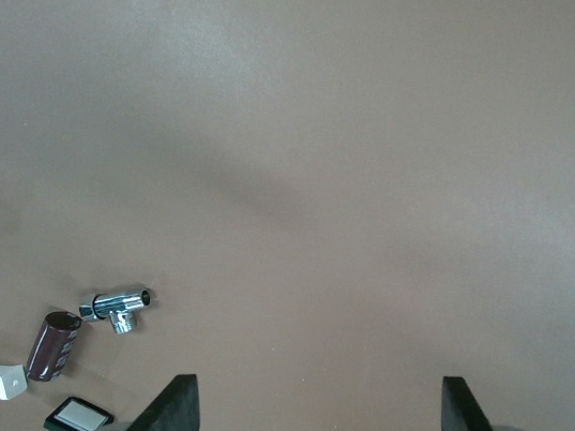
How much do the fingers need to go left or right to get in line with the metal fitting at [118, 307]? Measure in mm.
left by 197
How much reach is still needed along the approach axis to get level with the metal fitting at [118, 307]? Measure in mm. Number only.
209
